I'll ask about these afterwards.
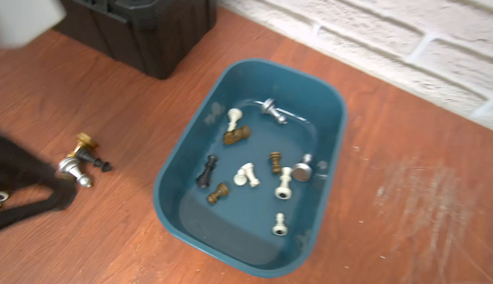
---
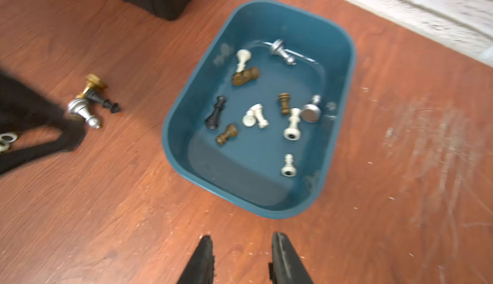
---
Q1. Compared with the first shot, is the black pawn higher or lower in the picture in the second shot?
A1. higher

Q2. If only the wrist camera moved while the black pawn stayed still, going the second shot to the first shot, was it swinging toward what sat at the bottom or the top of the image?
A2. the top

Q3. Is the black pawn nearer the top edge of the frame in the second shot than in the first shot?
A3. yes

